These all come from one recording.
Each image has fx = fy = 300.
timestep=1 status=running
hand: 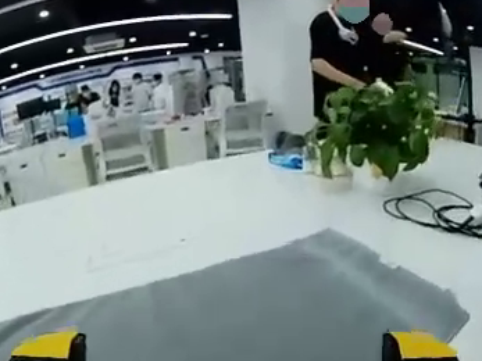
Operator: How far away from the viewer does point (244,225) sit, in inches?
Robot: 25.0 inches
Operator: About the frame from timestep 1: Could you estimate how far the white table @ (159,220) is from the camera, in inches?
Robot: 27.3 inches
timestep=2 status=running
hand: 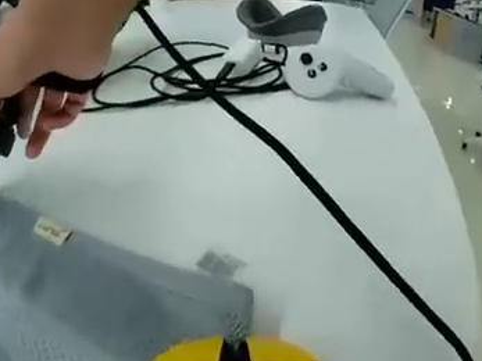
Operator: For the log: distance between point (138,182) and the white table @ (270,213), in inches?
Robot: 4.2 inches
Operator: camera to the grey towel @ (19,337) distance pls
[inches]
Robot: 4.7 inches
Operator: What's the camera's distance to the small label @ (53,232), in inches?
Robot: 7.3 inches
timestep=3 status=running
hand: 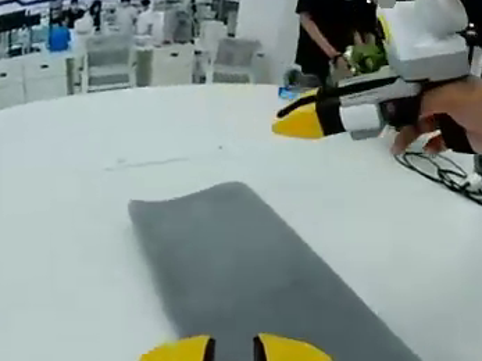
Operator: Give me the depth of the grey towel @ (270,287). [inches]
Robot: 11.8 inches
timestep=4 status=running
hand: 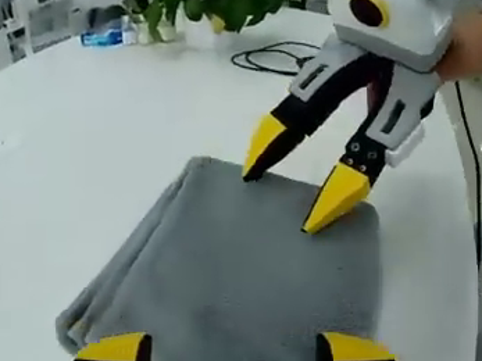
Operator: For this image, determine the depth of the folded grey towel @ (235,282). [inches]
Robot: 6.7 inches
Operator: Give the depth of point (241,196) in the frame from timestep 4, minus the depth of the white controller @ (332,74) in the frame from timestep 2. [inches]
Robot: -3.3 inches
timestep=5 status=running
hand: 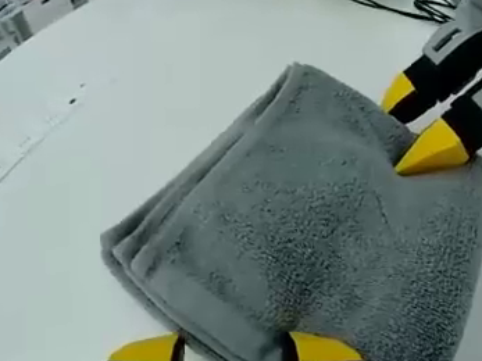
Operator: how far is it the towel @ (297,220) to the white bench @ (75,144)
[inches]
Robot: 8.7 inches
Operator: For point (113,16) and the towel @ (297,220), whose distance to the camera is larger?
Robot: Point (113,16)
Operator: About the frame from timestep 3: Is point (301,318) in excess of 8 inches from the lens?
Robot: Yes
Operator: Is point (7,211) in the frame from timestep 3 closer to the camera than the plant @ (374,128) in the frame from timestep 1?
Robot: Yes
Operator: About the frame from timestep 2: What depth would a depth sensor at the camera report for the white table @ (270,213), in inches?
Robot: 7.7 inches
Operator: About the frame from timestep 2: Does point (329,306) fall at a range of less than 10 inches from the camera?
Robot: Yes
